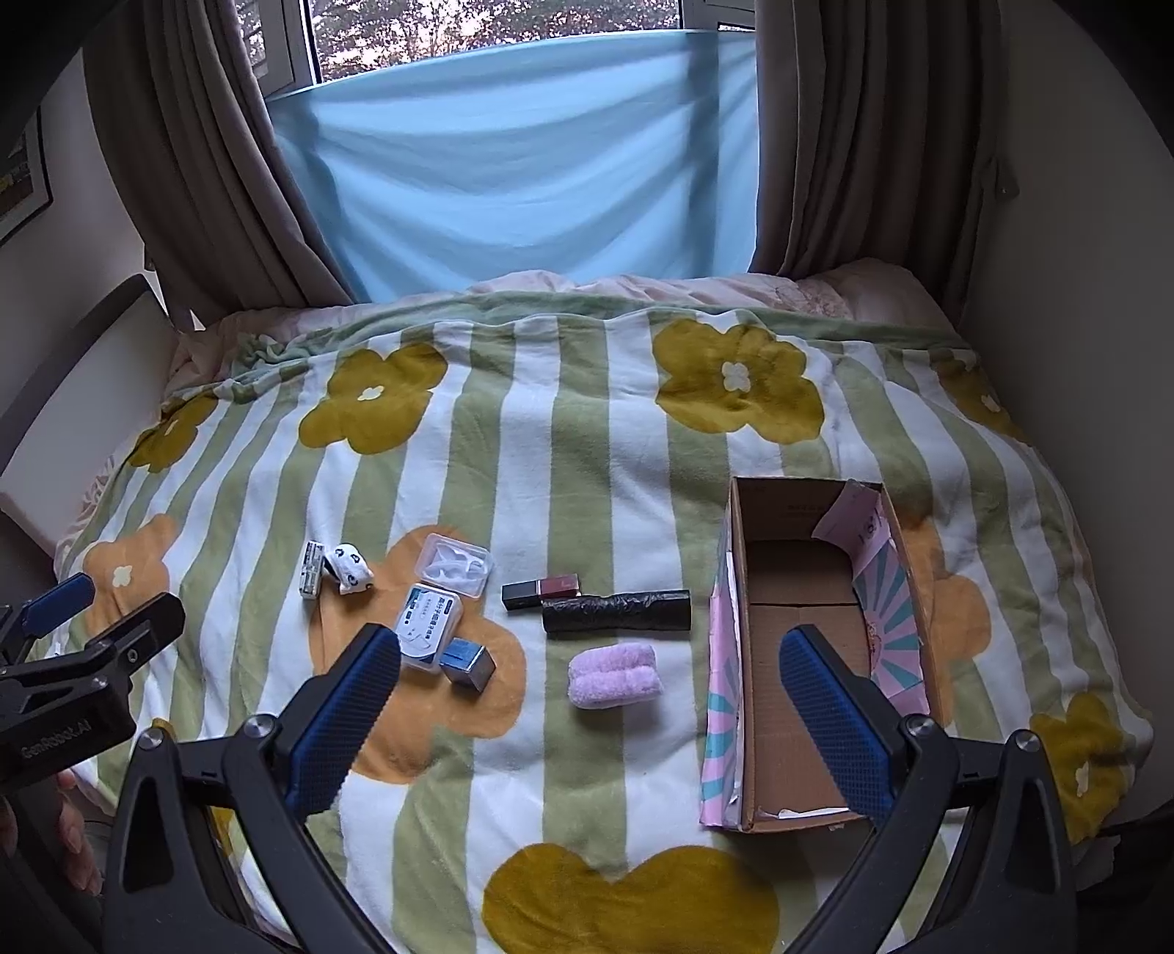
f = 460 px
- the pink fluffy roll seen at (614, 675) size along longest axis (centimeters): 7.7
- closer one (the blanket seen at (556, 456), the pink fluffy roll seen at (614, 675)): pink fluffy roll
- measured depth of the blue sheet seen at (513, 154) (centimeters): 71.8
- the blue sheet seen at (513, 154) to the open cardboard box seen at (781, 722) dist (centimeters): 103.2
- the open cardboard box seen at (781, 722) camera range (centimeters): 35.1
